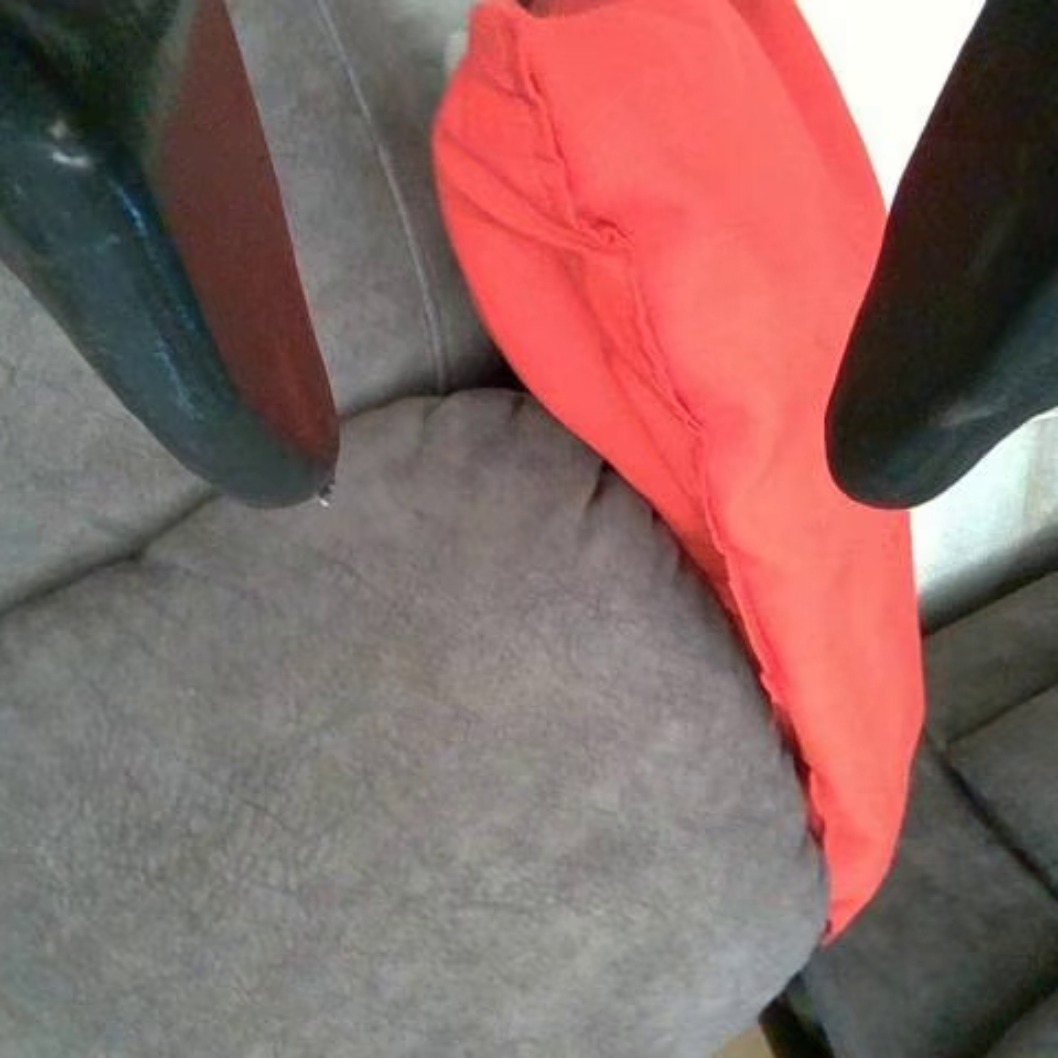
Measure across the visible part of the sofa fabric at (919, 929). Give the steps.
Actual span ≈ 23.6 cm
Edge pixels: (818, 1015), (1010, 853)
Span in the image = √((1010 - 818)² + (1015 - 853)²) = 251 px
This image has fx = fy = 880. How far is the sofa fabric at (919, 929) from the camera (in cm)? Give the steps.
Depth = focal length · actual span / span in the image = 880 · 23.6 / 251 = 82.7 cm
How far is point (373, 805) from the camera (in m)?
0.252
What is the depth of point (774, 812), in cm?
30.1
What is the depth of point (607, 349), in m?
0.223
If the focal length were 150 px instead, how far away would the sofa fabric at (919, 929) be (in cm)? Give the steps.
Depth = focal length · actual span / span in the image = 150 · 23.6 / 251 = 14.1 cm
